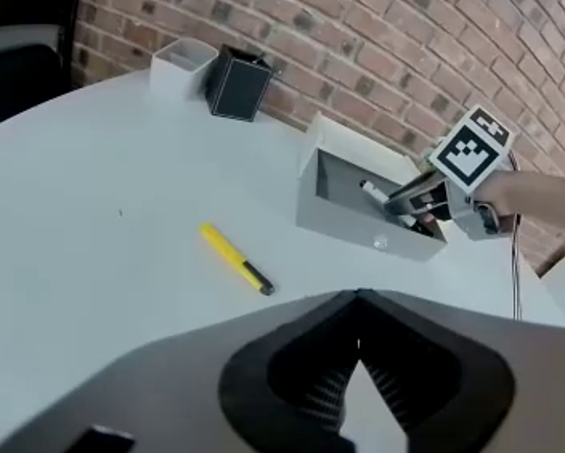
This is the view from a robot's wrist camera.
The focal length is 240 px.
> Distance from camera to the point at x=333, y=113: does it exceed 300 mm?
Yes
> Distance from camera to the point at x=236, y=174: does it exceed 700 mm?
No
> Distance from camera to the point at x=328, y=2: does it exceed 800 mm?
No
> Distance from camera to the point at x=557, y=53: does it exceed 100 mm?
Yes
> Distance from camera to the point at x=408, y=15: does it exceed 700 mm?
No
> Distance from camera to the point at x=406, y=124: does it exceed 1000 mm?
No
